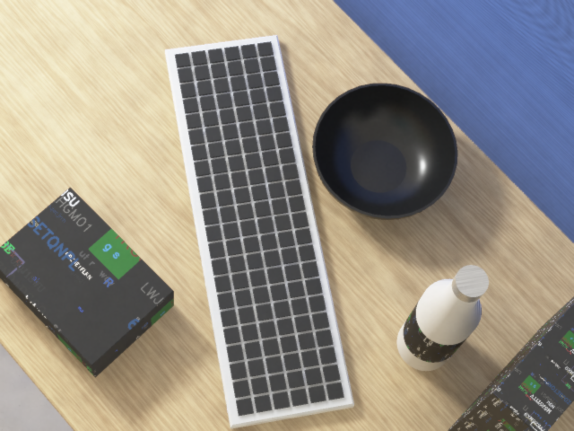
Tell me the distance from the viewpoint to the box located at <83, 281>. Tell me briefly.

Its depth is about 1.25 metres.

The bottle located at <443, 319> or the bowl located at <385, 151>: which one is farther away from the camera? Tell me briefly.

Looks like the bowl.

Give the depth of the keyboard located at <256, 233> relative to the camera. Tell me briefly.

That's 1.33 metres.

Please tell me the depth of pixel <432, 85> as seen from the camera. Tell me briefly.

The camera is 1.72 metres from pixel <432, 85>.

Does pixel <344, 145> sit beyond the 0.6 metres mark from the camera? Return a boolean.

True

how far away is pixel <555, 63> from the camera in this shot
Tell me briefly.

Its depth is about 1.44 metres.

Work out how far pixel <38, 274> is from the camera's viewpoint. Tell me briefly.

Somewhere near 1.25 metres.

